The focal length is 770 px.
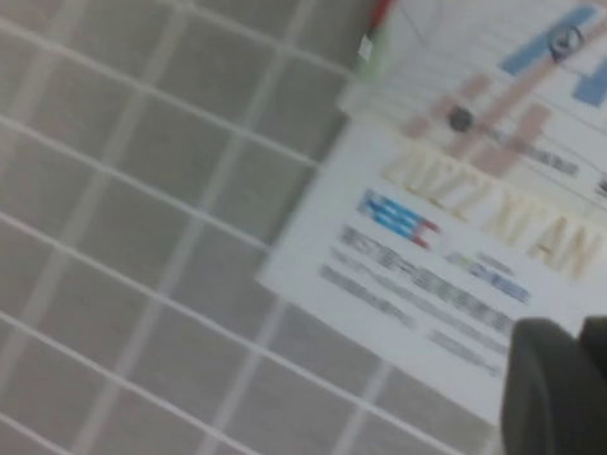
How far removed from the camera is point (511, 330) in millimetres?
288

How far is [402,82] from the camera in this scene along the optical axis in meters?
0.300

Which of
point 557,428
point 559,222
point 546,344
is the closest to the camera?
point 557,428

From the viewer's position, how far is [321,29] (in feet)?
1.021

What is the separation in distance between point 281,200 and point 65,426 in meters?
0.136

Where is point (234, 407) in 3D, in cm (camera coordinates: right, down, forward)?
(-2.9, 7.4, 31.6)

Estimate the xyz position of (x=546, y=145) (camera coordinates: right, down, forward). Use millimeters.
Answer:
(88, -30, 284)

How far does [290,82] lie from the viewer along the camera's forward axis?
313mm

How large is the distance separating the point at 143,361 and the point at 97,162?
8.8cm

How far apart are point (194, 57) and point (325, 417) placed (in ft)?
0.517

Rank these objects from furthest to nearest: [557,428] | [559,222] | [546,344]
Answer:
[559,222] > [546,344] > [557,428]

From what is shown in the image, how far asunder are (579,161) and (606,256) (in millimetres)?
35

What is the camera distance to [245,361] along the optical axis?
31.5cm

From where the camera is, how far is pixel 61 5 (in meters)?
0.336

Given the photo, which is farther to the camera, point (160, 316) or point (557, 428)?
point (160, 316)

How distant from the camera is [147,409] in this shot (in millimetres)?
324

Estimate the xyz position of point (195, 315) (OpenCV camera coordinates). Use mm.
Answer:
(-45, 37, 320)

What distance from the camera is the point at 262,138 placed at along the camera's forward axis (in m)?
0.315

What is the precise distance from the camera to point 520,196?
28.6cm

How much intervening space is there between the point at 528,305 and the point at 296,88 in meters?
0.123

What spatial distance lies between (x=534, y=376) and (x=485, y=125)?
0.207m

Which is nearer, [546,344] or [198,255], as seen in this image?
[546,344]
